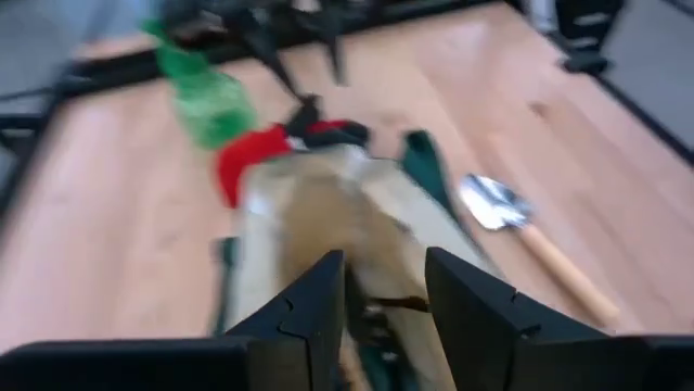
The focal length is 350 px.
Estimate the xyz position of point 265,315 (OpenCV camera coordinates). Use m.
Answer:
(-0.016, 0.022, 0.065)

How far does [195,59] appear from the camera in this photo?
0.367m

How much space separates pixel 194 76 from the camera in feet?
1.261

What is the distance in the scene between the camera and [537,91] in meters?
0.433

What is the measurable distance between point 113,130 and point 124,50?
0.614ft

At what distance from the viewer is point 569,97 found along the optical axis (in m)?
0.421

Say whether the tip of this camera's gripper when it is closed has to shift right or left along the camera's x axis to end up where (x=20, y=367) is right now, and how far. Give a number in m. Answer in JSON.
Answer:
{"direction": "left", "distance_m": 0.044}

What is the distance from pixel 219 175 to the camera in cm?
35.7

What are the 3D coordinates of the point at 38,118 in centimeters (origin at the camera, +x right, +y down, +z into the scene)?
(-44.1, -11.3, 49.2)

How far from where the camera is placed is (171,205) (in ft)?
1.283

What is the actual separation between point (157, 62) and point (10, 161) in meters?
0.241

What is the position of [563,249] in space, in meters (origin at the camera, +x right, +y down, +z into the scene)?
(0.188, 0.044, 0.306)

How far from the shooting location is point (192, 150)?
0.443 meters

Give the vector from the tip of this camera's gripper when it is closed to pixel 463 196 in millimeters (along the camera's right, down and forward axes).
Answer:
(104, -22, 242)

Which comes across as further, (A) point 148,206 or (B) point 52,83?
(B) point 52,83

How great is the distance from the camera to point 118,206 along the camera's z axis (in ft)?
1.310

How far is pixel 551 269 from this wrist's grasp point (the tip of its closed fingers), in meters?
0.240

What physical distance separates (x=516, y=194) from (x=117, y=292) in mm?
399

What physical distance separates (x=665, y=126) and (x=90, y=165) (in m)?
0.679

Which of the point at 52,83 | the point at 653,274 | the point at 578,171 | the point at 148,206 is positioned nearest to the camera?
the point at 653,274

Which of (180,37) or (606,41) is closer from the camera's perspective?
(180,37)

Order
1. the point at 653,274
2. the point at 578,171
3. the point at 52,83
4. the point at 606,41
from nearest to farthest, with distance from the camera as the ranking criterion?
1. the point at 653,274
2. the point at 578,171
3. the point at 52,83
4. the point at 606,41

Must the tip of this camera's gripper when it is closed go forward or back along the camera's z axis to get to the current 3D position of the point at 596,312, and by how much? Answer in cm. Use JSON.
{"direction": "forward", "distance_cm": 15.0}

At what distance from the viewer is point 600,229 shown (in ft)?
1.028

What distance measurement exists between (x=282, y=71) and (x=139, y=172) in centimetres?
27.4

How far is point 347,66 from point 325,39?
0.841 feet

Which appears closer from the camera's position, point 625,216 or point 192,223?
point 625,216
